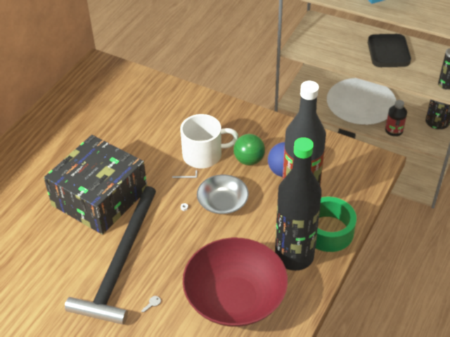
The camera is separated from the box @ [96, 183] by 1.48 metres.
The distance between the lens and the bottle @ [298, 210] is 1.31 metres.
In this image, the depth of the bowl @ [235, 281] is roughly 1.42 metres.
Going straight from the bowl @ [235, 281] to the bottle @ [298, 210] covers 0.21 metres.
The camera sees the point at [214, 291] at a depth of 1.41 metres.
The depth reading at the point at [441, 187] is 2.80 metres.
